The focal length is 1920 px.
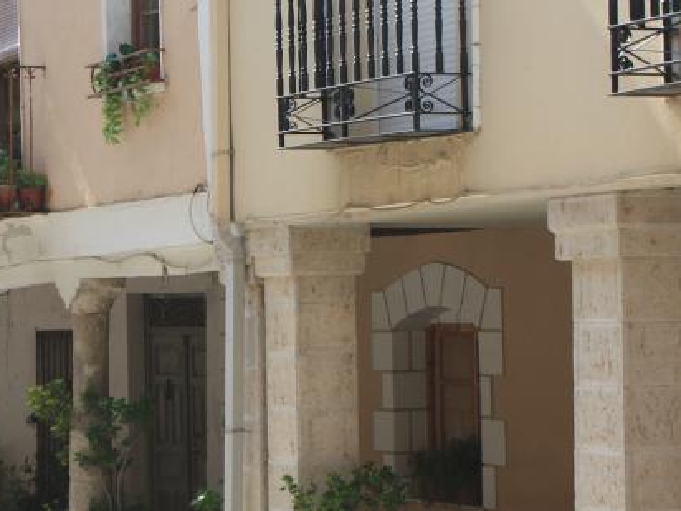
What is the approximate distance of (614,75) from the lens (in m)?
8.44

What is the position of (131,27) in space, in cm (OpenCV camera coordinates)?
(-148, -162, 1358)

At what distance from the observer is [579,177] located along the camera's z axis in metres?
8.97

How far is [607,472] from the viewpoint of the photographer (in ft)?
29.0

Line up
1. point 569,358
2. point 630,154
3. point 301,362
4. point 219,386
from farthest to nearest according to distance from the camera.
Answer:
1. point 219,386
2. point 569,358
3. point 301,362
4. point 630,154

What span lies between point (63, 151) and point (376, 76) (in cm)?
463

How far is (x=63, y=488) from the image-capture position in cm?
1938

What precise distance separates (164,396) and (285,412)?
7039 millimetres

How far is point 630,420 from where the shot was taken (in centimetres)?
878

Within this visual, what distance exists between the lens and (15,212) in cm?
1418

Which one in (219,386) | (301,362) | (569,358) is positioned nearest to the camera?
(301,362)

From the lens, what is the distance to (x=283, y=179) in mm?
11459

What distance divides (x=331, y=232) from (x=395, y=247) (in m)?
3.77

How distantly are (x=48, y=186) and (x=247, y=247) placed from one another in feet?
9.89

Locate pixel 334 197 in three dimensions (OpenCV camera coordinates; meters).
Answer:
(-0.03, -0.33, 11.00)

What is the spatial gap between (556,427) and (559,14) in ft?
17.4

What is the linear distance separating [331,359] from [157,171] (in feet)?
7.30

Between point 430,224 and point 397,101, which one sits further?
point 430,224

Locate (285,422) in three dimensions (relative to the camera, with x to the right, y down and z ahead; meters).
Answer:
(-0.33, 0.99, 11.44)

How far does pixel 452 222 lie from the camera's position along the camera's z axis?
38.0 feet

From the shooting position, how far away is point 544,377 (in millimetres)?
13890

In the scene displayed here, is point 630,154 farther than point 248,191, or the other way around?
point 248,191
